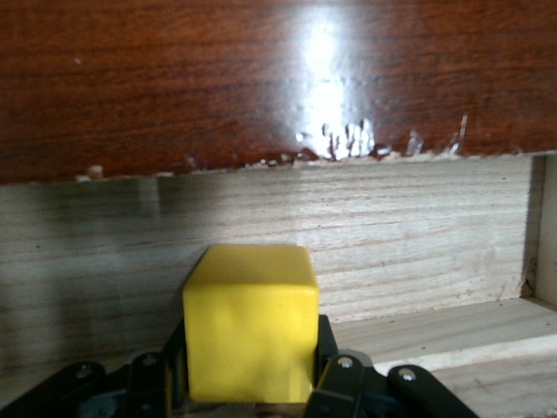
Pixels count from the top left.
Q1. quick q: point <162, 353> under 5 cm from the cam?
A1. Nope

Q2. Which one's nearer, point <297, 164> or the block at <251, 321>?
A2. point <297, 164>

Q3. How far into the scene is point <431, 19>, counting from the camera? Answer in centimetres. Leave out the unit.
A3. 8.3

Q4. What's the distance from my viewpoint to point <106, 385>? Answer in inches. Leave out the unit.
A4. 4.3

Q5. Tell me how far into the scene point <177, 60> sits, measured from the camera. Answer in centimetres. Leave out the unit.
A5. 7.6

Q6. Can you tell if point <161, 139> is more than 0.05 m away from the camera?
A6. Yep

